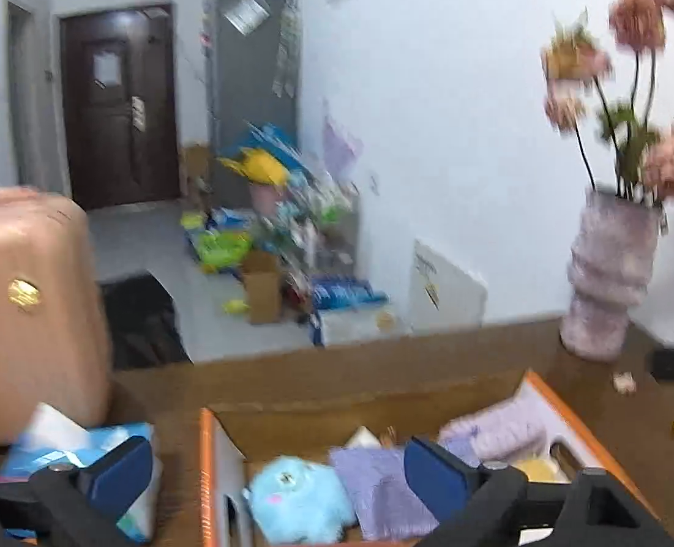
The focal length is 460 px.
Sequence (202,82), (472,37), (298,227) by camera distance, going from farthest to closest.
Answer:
(202,82), (298,227), (472,37)

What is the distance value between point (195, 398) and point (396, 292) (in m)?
1.383

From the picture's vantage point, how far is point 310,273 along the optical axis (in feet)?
7.019

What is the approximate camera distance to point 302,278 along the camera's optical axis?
7.204ft

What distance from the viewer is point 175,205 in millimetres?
4298

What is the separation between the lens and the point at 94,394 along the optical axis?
1.268ft

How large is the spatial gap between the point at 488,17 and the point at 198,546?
51.98 inches

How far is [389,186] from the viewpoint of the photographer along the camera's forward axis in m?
1.803

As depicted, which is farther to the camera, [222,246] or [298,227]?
[222,246]

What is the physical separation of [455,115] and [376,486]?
1238mm

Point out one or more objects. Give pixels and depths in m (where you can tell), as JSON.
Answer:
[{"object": "purple cloth", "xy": [384, 494], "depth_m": 0.330}, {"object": "open cardboard box", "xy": [215, 473], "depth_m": 0.315}, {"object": "fluffy light-blue plush", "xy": [298, 500], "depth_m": 0.323}, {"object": "blue tissue pack", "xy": [81, 461]}]

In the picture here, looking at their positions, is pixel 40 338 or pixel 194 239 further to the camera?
pixel 194 239

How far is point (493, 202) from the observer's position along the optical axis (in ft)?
3.960

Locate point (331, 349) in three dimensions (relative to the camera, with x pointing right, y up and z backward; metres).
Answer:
(-0.007, -0.101, -0.612)

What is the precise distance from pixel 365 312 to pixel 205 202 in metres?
2.250

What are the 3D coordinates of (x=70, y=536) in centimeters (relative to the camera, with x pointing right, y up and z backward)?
(-4.4, -4.3, -5.8)

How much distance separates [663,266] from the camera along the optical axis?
689mm

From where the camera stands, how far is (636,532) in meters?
0.058
